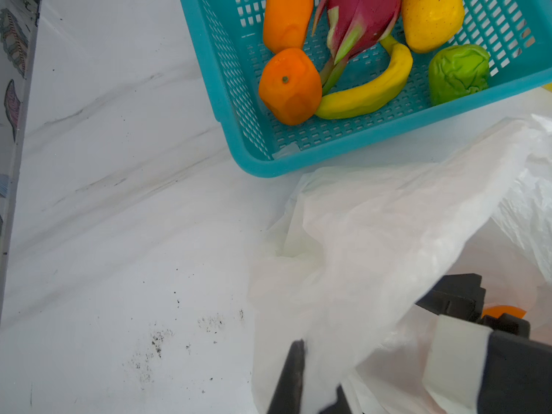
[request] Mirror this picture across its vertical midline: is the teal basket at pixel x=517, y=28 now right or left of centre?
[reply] Left
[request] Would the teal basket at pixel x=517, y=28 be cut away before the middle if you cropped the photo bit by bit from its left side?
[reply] No
